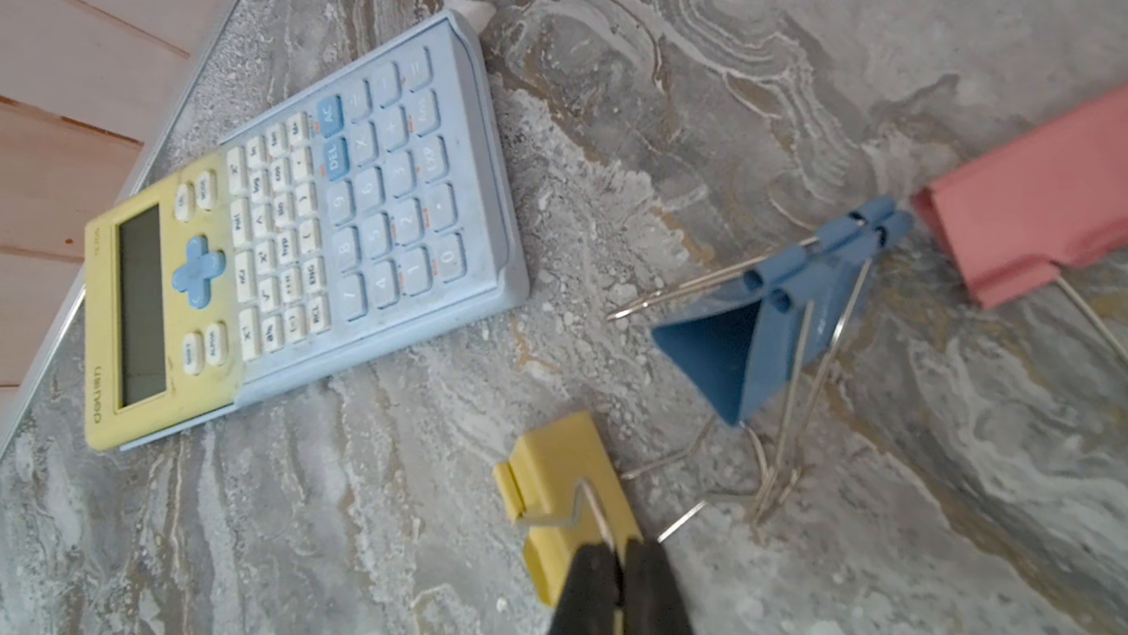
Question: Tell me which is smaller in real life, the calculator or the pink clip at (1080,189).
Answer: the pink clip

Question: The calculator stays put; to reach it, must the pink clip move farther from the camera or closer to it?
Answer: farther

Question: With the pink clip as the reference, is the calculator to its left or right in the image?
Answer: left

